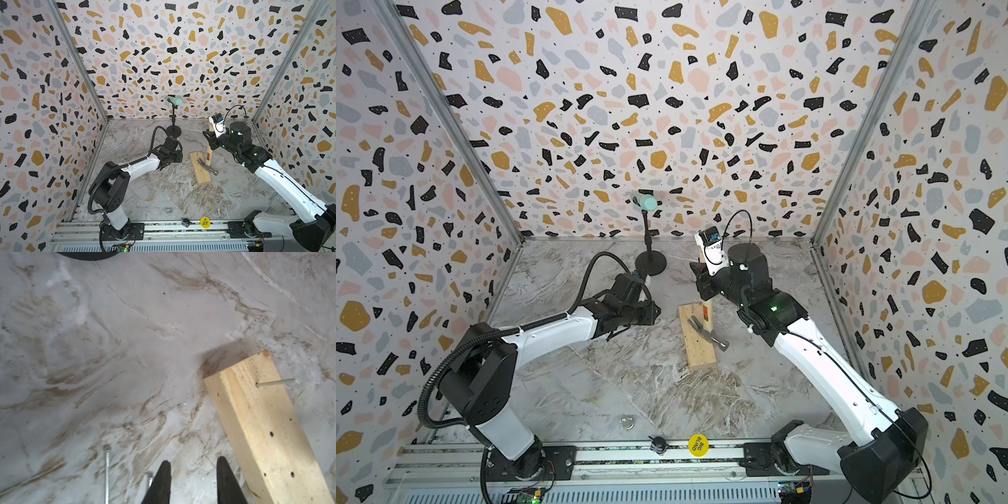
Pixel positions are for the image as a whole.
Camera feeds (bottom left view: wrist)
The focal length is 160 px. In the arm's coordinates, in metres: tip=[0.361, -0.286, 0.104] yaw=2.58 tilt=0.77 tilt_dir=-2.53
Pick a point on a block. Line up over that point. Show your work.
Block: at (268, 433)
Going straight down, the gripper lands at: (159, 445)
Gap right in the picture: about 0.109 m
Gap up in the picture: about 0.011 m
Picture right, in the arm's axes = (cos(yaw), sin(yaw)) = (cos(2.58), sin(2.58)) = (-0.846, 0.533)
Picture up, in the arm's axes = (-sin(yaw), cos(yaw)) = (-0.533, -0.846)
Move = gap right * picture right + gap up * picture up = 0.109 * (-0.846, 0.533) + 0.011 * (-0.533, -0.846) = (-0.098, 0.049) m
Target = tip + move = (0.361, -0.286) + (-0.098, 0.049) = (0.263, -0.237) m
Length of the move = sqrt((-0.098)^2 + 0.049^2) = 0.110 m
Already lined up (within 0.02 m)? 0.110 >= 0.02, so no
